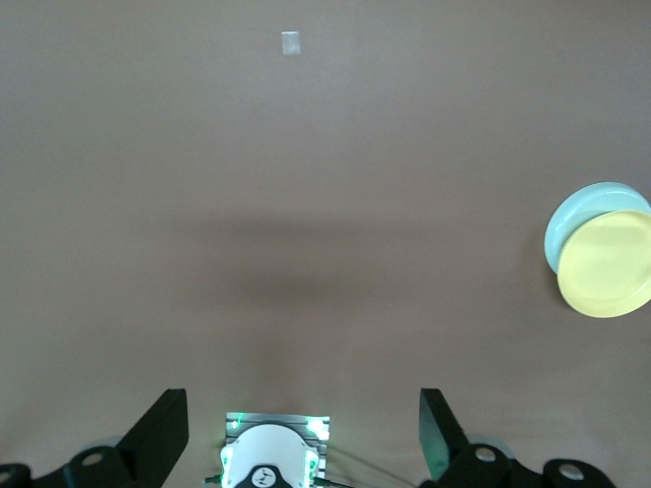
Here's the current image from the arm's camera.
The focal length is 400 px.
larger camera distance the point at (26, 450) or the point at (361, 242): the point at (26, 450)
camera depth of the point at (342, 218): 63.7 centimetres
depth to the point at (45, 90): 56.7 centimetres
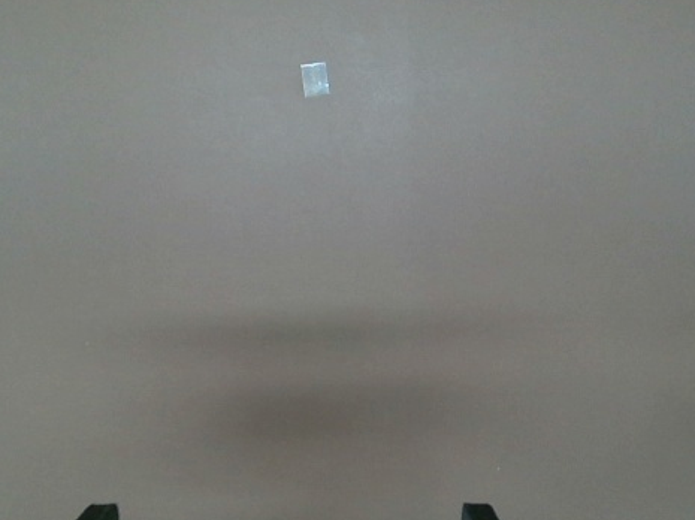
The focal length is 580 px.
camera depth of the point at (564, 48): 56.0 centimetres
depth to the point at (650, 65): 56.2 centimetres
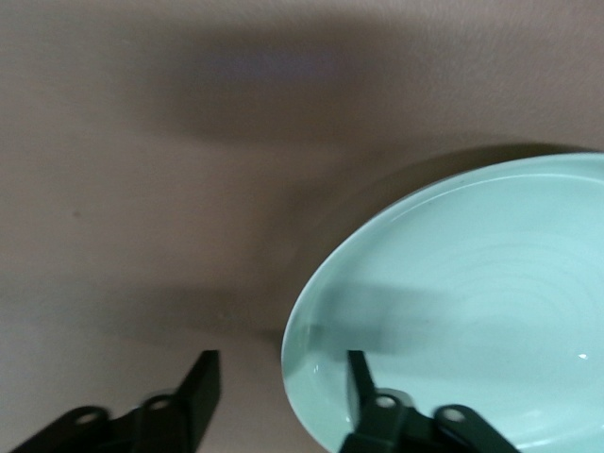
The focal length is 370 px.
camera depth of the point at (549, 415): 18.1 centimetres
depth to the point at (393, 182): 13.2 centimetres
